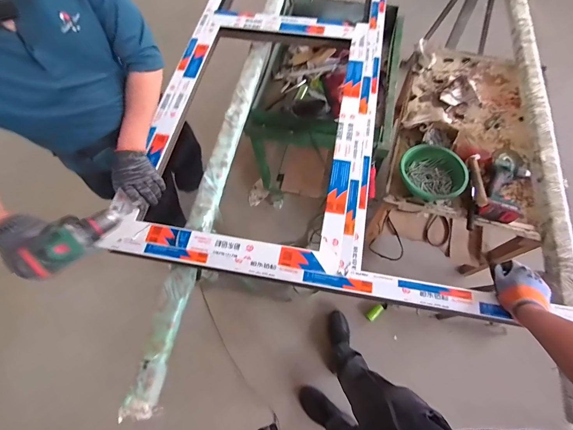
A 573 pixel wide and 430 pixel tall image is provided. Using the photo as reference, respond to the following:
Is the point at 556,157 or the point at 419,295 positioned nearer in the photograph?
the point at 419,295

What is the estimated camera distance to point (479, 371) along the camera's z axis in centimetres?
113.3

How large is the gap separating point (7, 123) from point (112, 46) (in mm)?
263

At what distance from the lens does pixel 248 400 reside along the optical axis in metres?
1.444

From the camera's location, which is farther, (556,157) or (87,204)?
(87,204)

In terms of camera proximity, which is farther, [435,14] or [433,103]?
[435,14]

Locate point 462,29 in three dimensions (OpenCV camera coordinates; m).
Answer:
(1.004, -1.062, 1.636)

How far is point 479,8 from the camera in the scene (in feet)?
5.454

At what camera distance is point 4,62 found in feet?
1.716

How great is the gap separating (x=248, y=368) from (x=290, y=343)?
0.230 meters

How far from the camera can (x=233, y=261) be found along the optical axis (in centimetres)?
70.5

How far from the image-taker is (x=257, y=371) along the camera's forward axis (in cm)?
147.0

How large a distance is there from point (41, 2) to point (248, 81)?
0.585 m

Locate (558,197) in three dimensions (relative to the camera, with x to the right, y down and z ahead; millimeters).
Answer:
(745, -48, 790)

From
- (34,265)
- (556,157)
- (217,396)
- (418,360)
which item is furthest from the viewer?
(217,396)

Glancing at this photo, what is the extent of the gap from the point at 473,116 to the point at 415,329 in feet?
3.059

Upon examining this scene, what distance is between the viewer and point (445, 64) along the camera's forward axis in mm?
1326

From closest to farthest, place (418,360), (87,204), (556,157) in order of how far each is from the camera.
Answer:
(556,157)
(87,204)
(418,360)

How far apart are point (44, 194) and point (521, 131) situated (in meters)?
1.694

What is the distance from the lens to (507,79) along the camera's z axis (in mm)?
1307

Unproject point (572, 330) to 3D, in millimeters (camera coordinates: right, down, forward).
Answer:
(436, 176, 445)

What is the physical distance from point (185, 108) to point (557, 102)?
7.973 feet

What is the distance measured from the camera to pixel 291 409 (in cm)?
142.7
